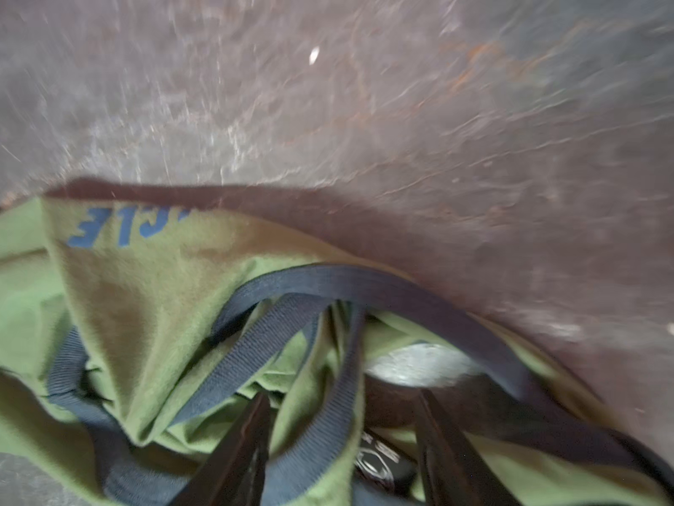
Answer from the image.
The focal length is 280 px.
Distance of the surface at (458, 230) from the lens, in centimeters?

15.6 cm

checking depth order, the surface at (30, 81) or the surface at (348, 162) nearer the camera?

the surface at (348, 162)

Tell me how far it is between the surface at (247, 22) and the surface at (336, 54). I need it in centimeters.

6.7 cm

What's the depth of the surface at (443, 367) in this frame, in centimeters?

15.8 cm

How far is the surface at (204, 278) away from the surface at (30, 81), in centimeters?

23.8 cm

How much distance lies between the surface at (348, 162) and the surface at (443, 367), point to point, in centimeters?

12.2 cm

